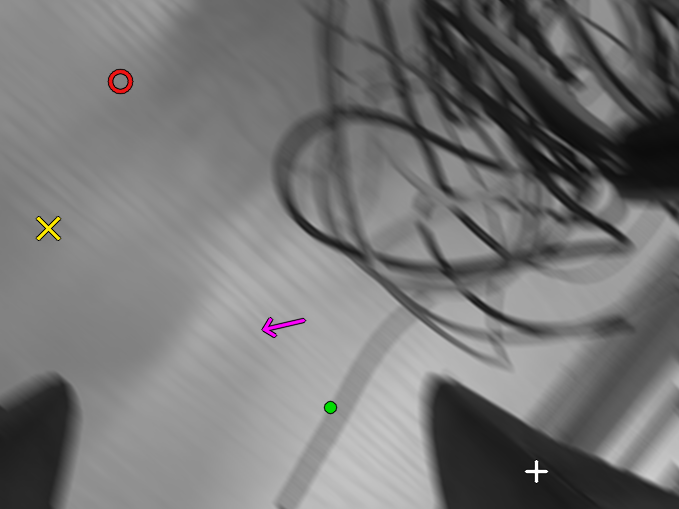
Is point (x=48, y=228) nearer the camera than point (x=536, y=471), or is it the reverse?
point (x=536, y=471)

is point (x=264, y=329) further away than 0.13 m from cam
yes

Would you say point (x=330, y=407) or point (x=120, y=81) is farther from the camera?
point (x=330, y=407)

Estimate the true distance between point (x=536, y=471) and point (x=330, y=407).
0.136 m

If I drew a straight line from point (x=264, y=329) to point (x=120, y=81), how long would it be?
0.081 m

